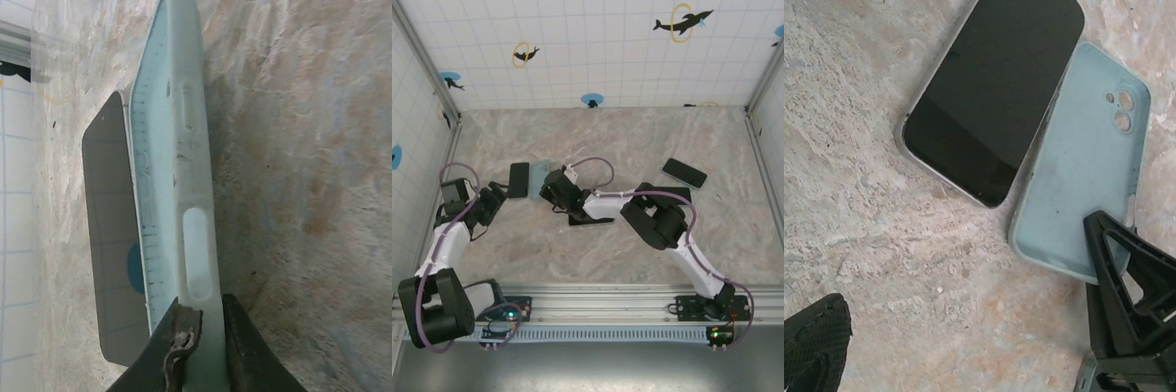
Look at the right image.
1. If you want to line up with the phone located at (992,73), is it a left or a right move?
left
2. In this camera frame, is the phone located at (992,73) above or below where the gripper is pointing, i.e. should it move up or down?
up
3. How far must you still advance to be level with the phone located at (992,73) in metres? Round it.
0.13 m
